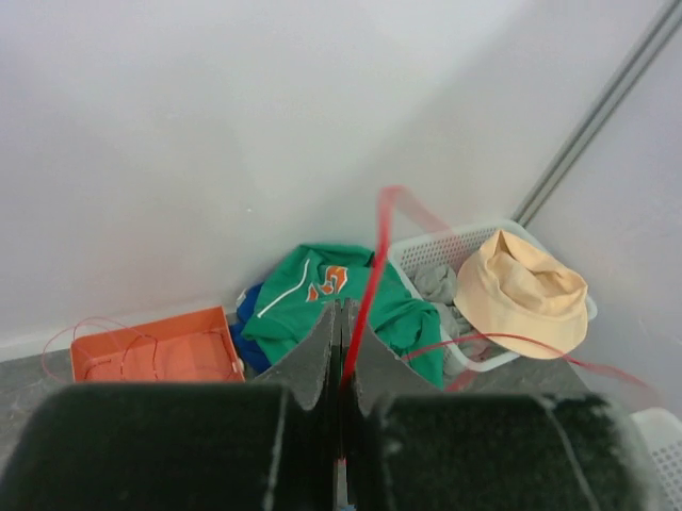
deeper object, the spot at (547, 106) vs the spot at (573, 228) = spot at (573, 228)
the spot at (232, 355) z-depth (mm) = 585
the spot at (22, 104) camera distance (mm) = 371
farther target (the spot at (338, 154), the spot at (399, 16)) = spot at (338, 154)
the spot at (660, 391) depth (from camera) (mm) = 701
true distance the spot at (660, 391) to the spot at (338, 154) (mm) = 669
